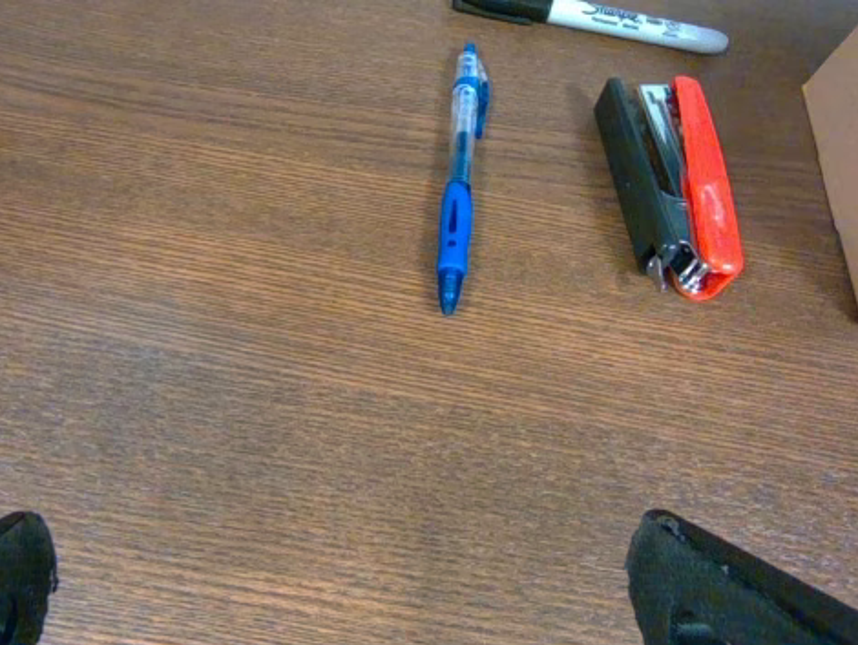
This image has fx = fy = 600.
(1) What translation, sideways and vertical only, points the jaws at the blue pen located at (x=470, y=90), in centimeters? No need to be exact.
Solution: right: 5, then up: 5
(2) how far do my fingers have to go to hit the red-and-black stapler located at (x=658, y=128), each way
Use centimeters. No need to be exact.
Solution: right: 13, then up: 4, then forward: 18
(3) how much further does the gripper need to advance to be level with the blue pen
Use centimeters. No need to be exact. Just the number.
Solution: 21
